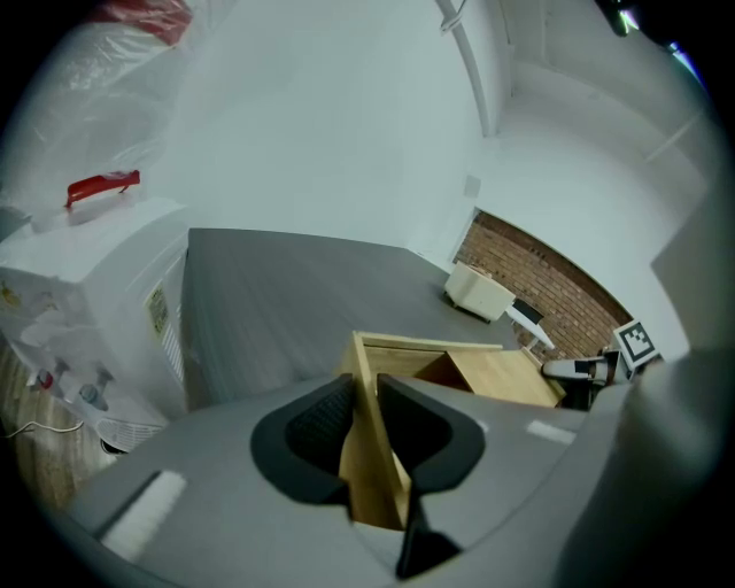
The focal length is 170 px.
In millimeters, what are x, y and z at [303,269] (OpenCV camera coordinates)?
(-131, -55, 361)

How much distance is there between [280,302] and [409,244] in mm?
1143

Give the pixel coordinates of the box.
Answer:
[370, 471]

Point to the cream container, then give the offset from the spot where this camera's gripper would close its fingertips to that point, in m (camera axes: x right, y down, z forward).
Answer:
(480, 288), offset (0.340, -0.071, 0.353)

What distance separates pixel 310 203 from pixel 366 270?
307 mm

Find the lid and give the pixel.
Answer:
(505,377)

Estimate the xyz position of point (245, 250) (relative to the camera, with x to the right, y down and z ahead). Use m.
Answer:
(-0.259, -0.095, 0.329)

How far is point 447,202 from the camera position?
1.313 m

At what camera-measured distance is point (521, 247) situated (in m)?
1.375

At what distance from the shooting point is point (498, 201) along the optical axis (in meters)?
1.330

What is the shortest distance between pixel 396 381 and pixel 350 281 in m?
0.320

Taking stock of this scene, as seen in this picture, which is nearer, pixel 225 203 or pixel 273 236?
pixel 225 203

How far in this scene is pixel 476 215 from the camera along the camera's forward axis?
5.230ft

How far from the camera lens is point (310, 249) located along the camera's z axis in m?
0.477

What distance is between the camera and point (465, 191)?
1.434 meters

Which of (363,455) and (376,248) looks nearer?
(363,455)

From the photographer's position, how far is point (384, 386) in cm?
9.3

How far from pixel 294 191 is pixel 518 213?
1909 mm

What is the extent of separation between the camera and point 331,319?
25.9cm

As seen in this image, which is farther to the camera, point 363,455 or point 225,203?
point 225,203
